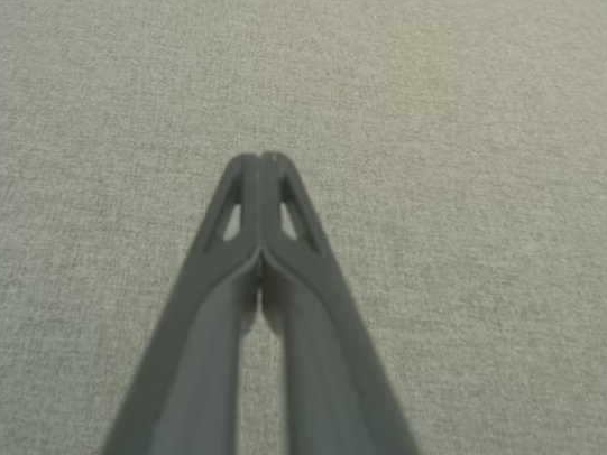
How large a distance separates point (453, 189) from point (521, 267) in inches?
1.47

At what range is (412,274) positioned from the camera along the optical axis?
196 millimetres

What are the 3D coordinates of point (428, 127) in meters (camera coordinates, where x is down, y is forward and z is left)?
(-0.045, 0.246, -0.056)

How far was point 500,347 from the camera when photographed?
0.618ft

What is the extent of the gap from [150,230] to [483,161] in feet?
0.468

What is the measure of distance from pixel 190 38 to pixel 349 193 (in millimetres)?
114

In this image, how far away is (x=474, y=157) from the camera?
23.9 cm

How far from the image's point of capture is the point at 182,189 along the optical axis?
194mm

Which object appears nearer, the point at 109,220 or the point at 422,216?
the point at 109,220

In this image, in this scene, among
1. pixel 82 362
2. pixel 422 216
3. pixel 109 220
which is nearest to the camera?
pixel 82 362

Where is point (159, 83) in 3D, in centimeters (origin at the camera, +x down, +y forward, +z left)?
(-6.2, 22.6, 6.1)

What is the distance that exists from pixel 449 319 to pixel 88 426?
0.375 feet

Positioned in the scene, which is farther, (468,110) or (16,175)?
(468,110)

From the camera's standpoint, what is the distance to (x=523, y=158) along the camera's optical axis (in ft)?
0.807

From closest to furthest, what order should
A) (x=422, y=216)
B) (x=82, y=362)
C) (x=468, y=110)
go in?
(x=82, y=362), (x=422, y=216), (x=468, y=110)

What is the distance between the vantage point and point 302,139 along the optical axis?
0.223 m

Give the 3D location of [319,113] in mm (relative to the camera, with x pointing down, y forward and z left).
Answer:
(-49, 235, -8)

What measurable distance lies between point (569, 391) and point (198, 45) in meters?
0.200

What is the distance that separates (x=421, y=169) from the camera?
0.746 ft

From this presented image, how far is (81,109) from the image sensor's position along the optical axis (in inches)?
8.14

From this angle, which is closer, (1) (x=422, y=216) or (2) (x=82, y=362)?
(2) (x=82, y=362)

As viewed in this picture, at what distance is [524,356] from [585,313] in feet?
0.108

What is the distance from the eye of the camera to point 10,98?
20.3 cm
